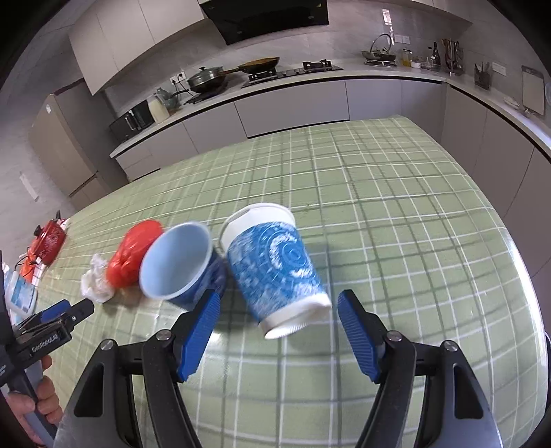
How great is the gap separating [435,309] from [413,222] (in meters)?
0.097

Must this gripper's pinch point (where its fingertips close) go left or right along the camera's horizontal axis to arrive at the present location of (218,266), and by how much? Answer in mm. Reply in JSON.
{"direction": "left", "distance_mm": 52}

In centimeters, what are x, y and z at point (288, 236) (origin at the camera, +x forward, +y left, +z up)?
(14.6, -0.8, 0.0)

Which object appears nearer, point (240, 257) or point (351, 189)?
point (240, 257)

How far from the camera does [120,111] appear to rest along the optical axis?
1615mm

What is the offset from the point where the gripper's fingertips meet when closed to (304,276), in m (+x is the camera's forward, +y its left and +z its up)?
(0.001, -0.016, 0.012)

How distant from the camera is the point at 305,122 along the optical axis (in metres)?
1.326

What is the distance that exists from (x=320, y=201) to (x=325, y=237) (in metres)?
0.052

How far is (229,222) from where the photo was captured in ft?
0.499

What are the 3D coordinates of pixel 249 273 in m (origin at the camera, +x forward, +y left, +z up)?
(0.134, 0.018, -0.023)

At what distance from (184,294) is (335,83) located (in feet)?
4.890

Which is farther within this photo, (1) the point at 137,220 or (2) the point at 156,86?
(2) the point at 156,86

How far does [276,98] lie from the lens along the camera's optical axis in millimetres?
1203

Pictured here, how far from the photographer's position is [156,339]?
0.220 feet

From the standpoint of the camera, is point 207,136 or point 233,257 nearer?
point 233,257

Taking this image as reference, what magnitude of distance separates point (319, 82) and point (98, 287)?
1.496m

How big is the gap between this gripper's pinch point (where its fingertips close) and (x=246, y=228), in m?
0.050

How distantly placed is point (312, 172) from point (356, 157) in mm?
75

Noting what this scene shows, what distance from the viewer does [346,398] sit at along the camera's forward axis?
0.114 meters

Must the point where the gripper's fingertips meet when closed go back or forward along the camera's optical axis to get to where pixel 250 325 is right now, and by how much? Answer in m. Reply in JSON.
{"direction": "forward", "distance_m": 0.040}

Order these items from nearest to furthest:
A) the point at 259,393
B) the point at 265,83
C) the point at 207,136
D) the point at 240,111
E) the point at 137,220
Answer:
the point at 259,393 → the point at 137,220 → the point at 265,83 → the point at 240,111 → the point at 207,136

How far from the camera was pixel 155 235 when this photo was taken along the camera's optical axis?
0.213 m

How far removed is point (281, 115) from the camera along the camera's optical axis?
130.0 centimetres

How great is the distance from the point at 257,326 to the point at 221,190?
8.19 inches

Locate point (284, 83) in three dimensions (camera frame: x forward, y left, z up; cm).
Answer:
(112.8, -5.2, 101.2)

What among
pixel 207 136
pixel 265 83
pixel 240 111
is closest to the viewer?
pixel 265 83

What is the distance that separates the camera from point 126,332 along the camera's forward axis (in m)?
0.186
